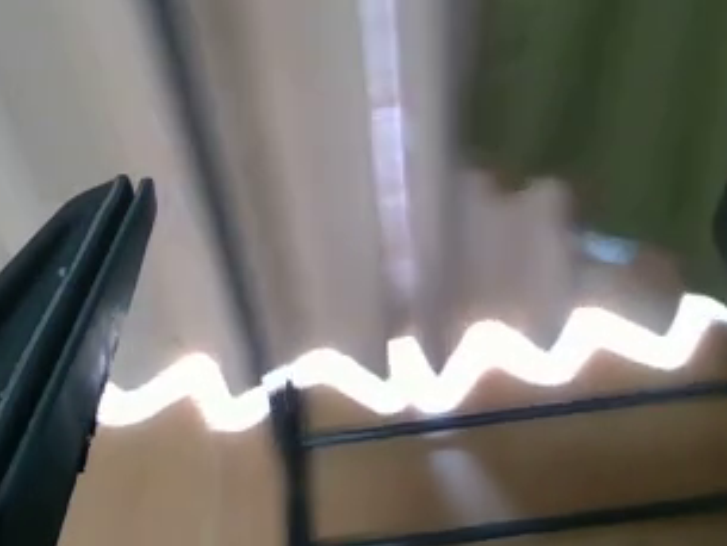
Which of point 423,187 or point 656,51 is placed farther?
point 423,187

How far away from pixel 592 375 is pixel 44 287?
3.693 feet

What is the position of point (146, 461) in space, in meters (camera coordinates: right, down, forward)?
(-0.317, 0.272, 1.156)

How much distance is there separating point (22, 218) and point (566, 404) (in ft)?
2.52

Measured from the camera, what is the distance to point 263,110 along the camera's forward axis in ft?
2.84

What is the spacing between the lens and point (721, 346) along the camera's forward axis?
1178 mm

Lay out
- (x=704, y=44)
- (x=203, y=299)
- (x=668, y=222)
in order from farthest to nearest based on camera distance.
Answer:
(x=203, y=299)
(x=668, y=222)
(x=704, y=44)

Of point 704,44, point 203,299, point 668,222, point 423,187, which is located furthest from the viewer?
point 203,299

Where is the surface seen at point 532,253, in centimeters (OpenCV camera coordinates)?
(21.9, -2.7, 102.3)

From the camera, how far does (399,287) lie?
102.2 centimetres

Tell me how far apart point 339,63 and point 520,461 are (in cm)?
61.4

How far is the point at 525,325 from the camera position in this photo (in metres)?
1.14

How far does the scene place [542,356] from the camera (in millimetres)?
1196

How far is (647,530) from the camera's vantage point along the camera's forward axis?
101.1 cm

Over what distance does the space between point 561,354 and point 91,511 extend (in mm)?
716

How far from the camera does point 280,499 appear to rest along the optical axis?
1093 mm

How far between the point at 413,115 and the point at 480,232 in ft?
0.76

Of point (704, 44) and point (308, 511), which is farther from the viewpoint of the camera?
point (308, 511)

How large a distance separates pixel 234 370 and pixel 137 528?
0.25 m

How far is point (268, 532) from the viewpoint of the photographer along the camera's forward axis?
41.95 inches

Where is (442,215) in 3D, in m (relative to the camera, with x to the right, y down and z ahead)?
(0.090, -0.069, 0.916)

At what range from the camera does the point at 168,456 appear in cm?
115.8

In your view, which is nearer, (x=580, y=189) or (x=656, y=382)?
(x=580, y=189)
